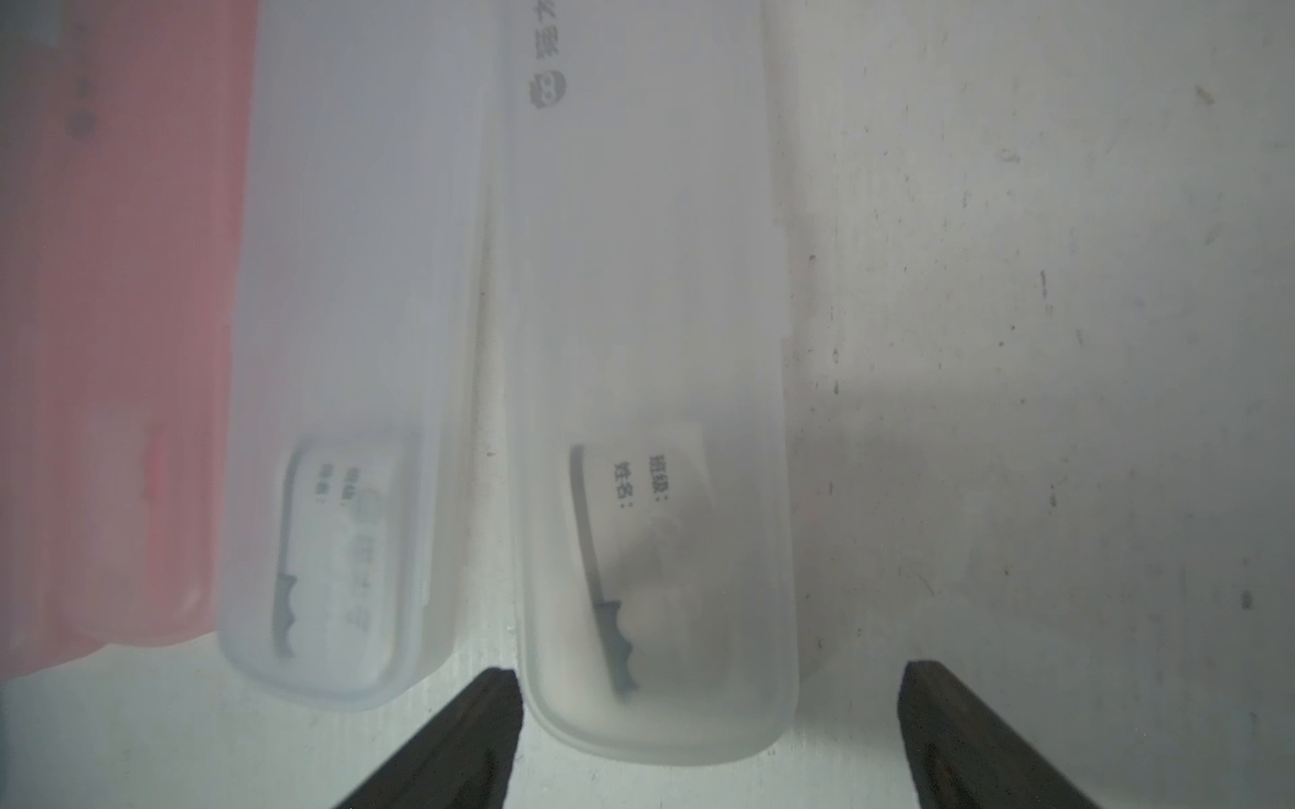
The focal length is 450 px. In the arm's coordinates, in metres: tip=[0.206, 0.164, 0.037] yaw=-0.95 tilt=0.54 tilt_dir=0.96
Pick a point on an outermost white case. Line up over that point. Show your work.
Outermost white case: at (651, 350)
Where the gripper would land: (706, 627)
Offset right in the picture: about -0.014 m
Offset up in the picture: about 0.069 m
Picture right, in the arm's axes = (cos(yaw), sin(yaw)) = (cos(-0.95), sin(-0.95)) = (0.582, -0.813)
Picture up, in the arm's axes = (-sin(yaw), cos(yaw)) = (0.813, 0.582)
Move = offset right * picture right + offset up * picture up = -0.014 * (0.582, -0.813) + 0.069 * (0.813, 0.582) = (0.048, 0.052) m
Goal = tip + move = (0.206, 0.164) + (0.048, 0.052) = (0.254, 0.216) m
Length of the move = sqrt(0.048^2 + 0.052^2) = 0.071 m
Lined up before moving (within 0.02 m)? 0.071 >= 0.02, so no
